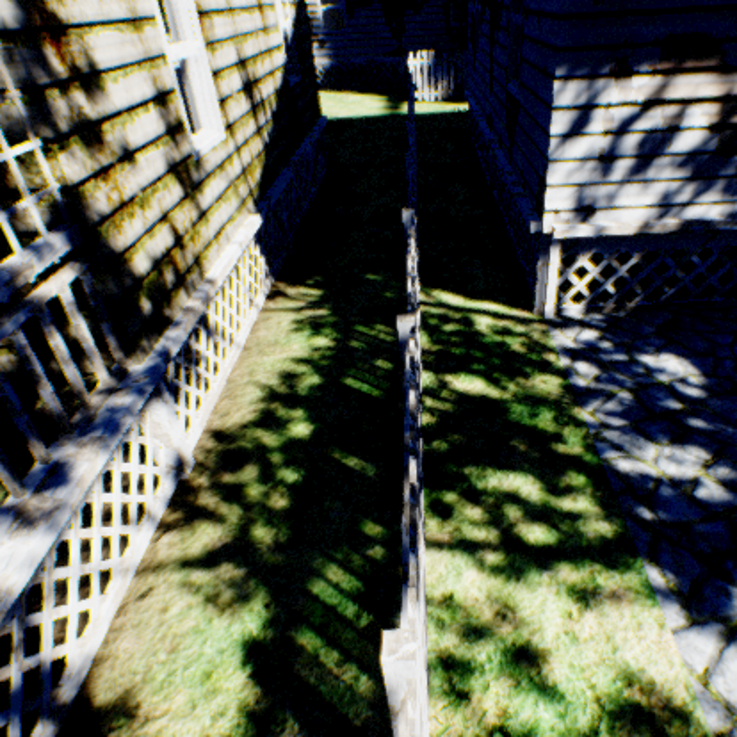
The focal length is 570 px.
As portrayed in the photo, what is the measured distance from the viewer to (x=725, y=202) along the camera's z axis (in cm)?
574

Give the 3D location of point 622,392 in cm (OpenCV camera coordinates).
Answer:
(241, 25, 517)

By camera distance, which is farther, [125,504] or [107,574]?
[125,504]

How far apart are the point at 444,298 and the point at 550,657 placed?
4944 millimetres

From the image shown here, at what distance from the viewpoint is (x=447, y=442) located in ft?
15.9

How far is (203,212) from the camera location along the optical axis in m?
5.69

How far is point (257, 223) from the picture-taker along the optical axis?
7022mm

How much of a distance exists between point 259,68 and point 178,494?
19.5 ft

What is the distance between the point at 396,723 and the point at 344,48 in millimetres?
26057

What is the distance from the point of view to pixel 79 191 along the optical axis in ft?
12.2

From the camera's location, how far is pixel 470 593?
138 inches

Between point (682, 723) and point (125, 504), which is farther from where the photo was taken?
point (125, 504)

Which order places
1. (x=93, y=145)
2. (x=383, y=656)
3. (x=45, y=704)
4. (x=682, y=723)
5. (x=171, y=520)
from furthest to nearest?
(x=171, y=520) → (x=93, y=145) → (x=45, y=704) → (x=682, y=723) → (x=383, y=656)

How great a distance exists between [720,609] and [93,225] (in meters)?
4.54

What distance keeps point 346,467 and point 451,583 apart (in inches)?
57.2

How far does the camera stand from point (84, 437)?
357 centimetres

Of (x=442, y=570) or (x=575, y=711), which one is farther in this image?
(x=442, y=570)

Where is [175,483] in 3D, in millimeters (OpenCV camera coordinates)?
(-1544, 963, 4735)

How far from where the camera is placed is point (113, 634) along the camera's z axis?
3.59 metres

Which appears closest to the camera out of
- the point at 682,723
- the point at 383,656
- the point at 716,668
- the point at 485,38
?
the point at 383,656

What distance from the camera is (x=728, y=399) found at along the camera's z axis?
16.1 feet

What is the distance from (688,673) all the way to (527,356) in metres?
3.54

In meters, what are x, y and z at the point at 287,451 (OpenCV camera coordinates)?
(-0.68, 0.75, 4.98)
